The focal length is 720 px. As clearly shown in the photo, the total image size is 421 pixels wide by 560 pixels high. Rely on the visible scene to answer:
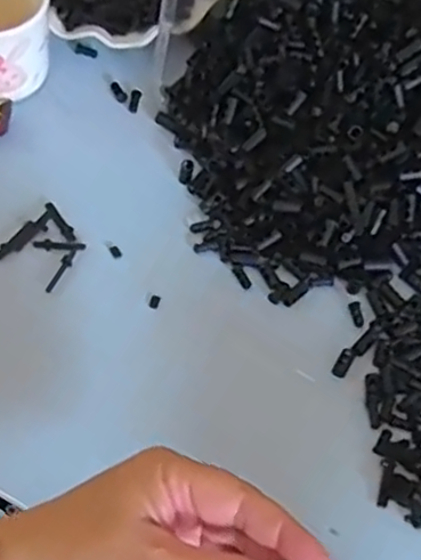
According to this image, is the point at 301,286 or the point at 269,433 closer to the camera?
the point at 269,433

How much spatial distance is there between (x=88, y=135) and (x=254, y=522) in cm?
33.2

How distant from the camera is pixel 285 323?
1.550 ft

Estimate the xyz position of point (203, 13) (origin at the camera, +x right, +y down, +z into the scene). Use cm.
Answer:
(-0.7, -20.0, 57.4)

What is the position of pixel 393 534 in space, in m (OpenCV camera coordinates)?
(0.106, 0.148, 0.413)

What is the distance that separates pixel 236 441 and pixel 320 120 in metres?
0.23

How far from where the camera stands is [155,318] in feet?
1.53

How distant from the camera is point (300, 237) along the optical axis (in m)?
0.49

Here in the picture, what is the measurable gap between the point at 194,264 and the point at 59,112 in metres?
0.15

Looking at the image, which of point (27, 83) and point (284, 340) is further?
point (27, 83)

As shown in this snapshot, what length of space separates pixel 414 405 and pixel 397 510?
67 millimetres

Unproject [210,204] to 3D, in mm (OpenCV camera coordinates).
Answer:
(-1, -51, 508)

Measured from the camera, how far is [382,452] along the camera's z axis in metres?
0.44

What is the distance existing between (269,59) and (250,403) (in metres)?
0.24

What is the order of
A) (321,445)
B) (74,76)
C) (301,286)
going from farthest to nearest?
(74,76)
(301,286)
(321,445)

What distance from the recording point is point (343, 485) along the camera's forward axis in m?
0.43

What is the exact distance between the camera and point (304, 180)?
0.50 m

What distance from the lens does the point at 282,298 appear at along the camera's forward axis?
1.578 feet

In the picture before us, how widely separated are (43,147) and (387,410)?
293 mm

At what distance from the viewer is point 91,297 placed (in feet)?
1.53

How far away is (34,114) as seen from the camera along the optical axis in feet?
1.72

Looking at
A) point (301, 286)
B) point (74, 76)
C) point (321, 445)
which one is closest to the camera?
point (321, 445)
